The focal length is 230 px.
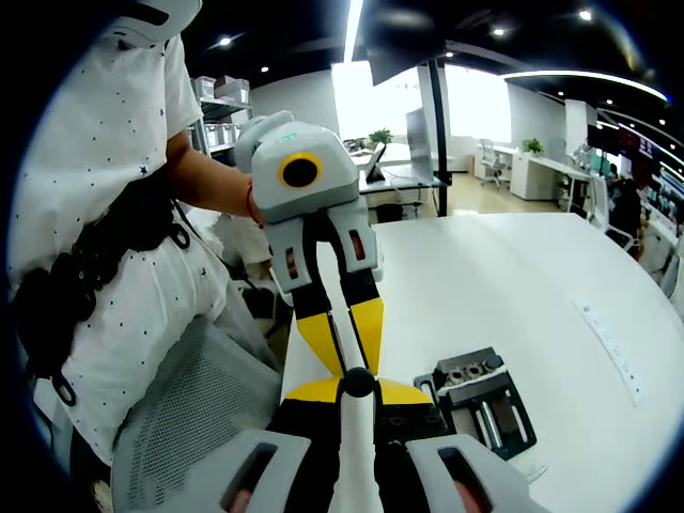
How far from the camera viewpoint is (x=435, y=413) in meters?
0.071

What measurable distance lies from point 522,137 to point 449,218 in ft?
16.286

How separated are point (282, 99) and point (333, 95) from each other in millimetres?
999

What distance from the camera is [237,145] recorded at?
13.8 cm

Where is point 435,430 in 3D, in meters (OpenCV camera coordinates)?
(0.029, 0.056, 0.061)

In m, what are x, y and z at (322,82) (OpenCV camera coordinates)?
(-0.549, -3.488, 3.146)

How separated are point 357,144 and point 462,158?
88.36 inches

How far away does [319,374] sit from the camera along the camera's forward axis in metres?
0.304

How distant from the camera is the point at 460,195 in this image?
9.445 feet

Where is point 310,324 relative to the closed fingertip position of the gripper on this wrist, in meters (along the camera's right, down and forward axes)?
(-0.031, -0.027, 0.016)

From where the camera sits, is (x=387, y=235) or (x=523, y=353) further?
(x=387, y=235)

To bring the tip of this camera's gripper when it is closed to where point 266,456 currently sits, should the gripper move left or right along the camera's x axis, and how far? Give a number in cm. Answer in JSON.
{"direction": "left", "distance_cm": 3.0}

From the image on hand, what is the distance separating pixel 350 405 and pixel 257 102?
501.2 centimetres

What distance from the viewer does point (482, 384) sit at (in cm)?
20.7

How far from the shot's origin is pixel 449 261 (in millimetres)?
488

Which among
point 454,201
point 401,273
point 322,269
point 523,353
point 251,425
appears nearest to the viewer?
point 251,425

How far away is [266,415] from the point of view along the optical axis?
26.0cm

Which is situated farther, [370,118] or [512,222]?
[370,118]

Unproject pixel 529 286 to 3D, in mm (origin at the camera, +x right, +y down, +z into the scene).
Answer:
(378, 36, 374)

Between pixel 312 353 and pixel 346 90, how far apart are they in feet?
14.764

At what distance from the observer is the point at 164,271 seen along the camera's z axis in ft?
0.543

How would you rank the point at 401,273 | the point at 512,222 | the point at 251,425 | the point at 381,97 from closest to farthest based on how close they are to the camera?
the point at 251,425 < the point at 401,273 < the point at 512,222 < the point at 381,97

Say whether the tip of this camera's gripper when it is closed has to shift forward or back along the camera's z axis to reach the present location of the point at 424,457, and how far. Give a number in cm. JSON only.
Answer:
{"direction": "back", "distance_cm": 8.0}

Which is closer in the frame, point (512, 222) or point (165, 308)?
point (165, 308)

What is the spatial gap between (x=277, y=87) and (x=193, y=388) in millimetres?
4888

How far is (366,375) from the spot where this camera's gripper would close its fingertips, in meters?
0.009

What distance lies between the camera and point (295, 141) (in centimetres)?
12.3
